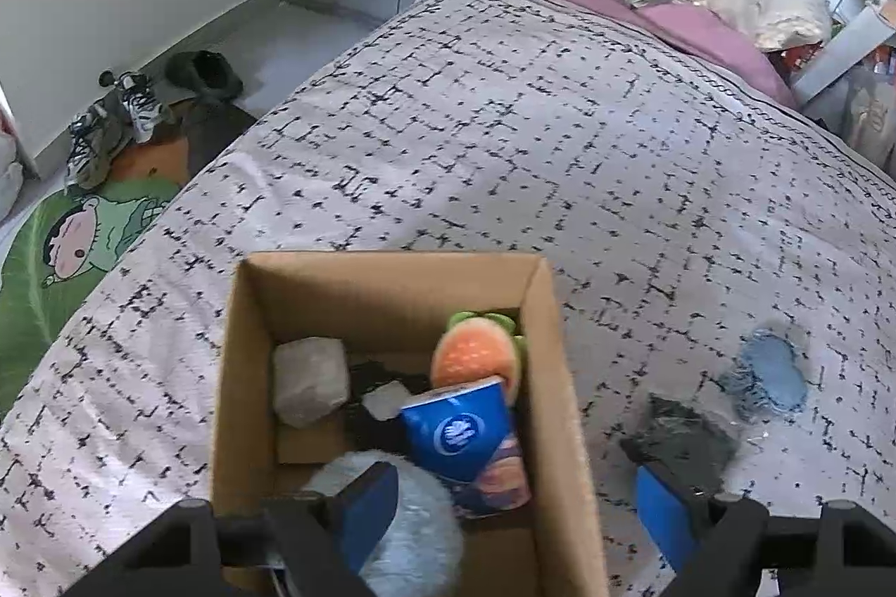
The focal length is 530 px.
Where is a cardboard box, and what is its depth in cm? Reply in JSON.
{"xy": [533, 558], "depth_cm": 27.4}
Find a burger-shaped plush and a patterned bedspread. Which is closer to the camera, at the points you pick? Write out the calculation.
Burger-shaped plush: pixel (479, 345), depth: about 28.0 cm
Patterned bedspread: pixel (498, 117), depth: about 44.7 cm
Comparison: 28.0 < 44.7
Answer: burger-shaped plush
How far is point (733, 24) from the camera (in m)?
0.67
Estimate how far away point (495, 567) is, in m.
0.27
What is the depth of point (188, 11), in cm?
98.9
